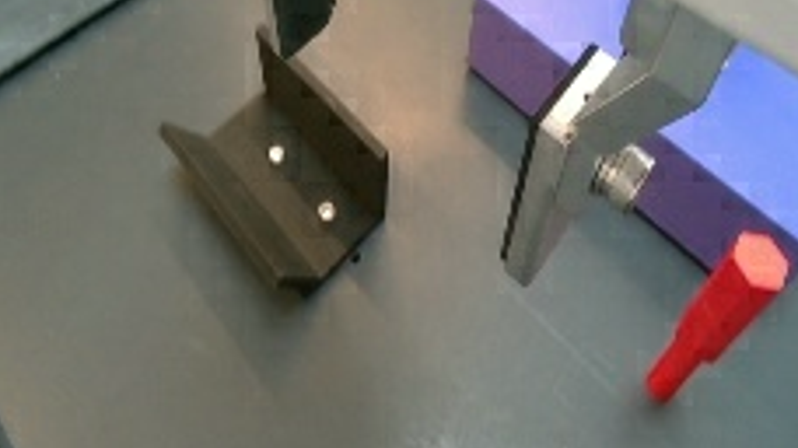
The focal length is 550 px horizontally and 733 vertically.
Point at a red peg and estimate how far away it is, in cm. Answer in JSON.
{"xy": [754, 271], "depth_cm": 22.4}
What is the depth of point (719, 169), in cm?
30.6
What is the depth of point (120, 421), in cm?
30.0
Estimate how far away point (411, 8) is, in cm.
44.6
